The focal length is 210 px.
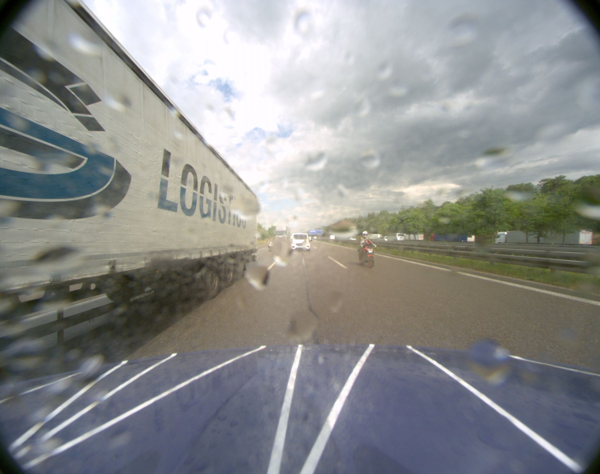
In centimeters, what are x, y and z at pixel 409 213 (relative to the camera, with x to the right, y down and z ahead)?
(3434, -831, 6669)

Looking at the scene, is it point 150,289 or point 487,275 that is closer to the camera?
point 150,289

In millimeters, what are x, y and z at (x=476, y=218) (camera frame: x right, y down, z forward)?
(35558, -4244, 42793)

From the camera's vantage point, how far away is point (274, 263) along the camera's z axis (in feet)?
44.1

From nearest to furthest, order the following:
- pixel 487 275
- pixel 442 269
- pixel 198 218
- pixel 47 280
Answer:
1. pixel 47 280
2. pixel 198 218
3. pixel 487 275
4. pixel 442 269

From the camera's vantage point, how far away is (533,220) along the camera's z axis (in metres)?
39.0

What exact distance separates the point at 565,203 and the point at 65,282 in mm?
55558

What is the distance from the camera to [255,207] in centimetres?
1081

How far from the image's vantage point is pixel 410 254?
1405 cm

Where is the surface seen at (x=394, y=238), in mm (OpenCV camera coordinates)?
(19975, -192, 45230)

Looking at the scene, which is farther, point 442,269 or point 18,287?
point 442,269

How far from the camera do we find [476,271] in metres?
8.38

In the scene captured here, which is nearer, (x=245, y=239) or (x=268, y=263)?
(x=245, y=239)

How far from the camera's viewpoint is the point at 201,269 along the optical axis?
5033mm

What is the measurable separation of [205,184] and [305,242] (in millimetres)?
18606

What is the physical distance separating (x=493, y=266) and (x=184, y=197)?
1101 cm

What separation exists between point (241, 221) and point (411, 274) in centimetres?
712

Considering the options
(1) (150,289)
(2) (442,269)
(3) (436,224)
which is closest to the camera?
(1) (150,289)

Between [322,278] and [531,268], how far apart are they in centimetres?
667

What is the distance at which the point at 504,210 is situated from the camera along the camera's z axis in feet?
136

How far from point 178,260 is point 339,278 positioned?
19.2 feet

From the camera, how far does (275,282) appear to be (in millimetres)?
7910

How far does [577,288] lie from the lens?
5.39 metres
